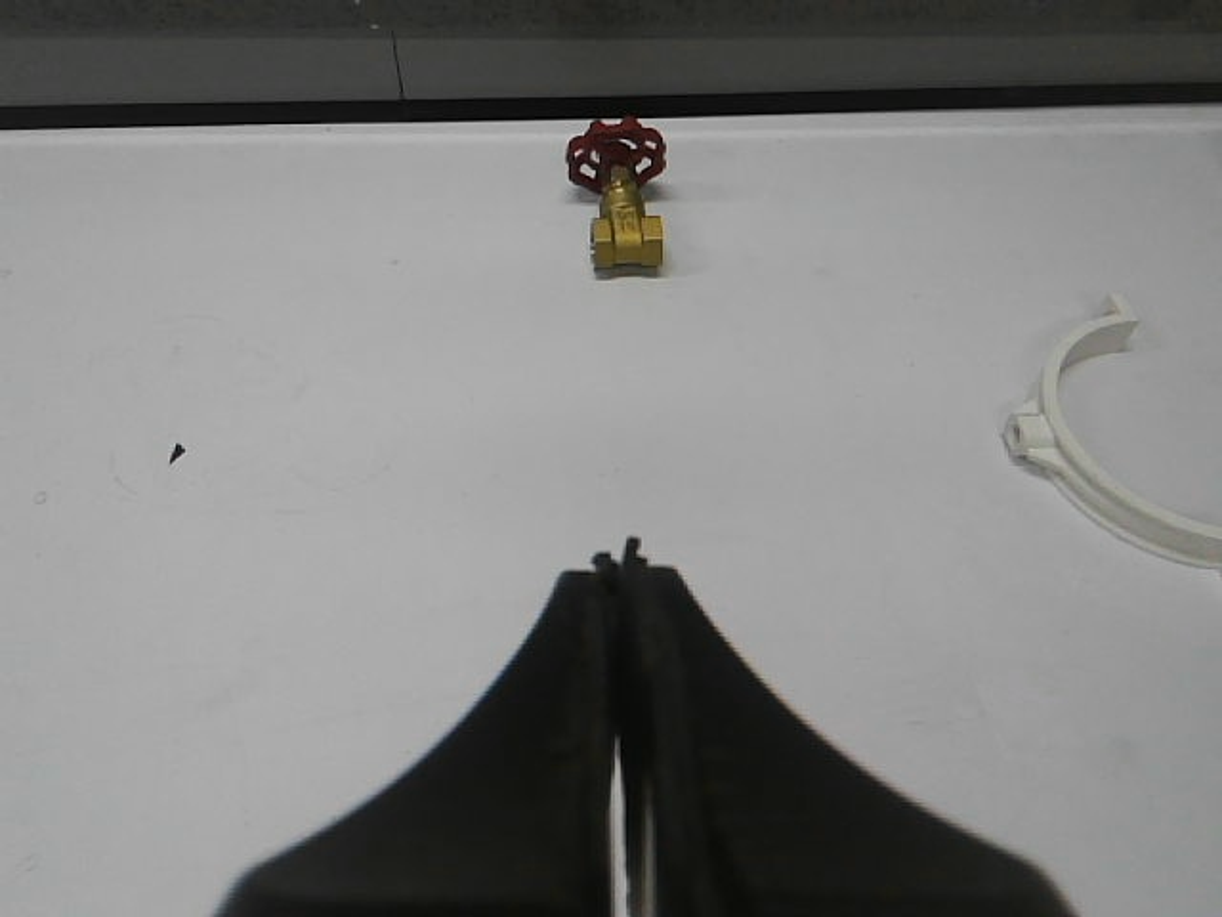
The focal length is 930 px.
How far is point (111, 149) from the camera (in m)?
0.514
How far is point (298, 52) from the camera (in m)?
0.511
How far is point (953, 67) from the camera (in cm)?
55.3
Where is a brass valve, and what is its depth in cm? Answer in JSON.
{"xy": [613, 157], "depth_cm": 47.6}
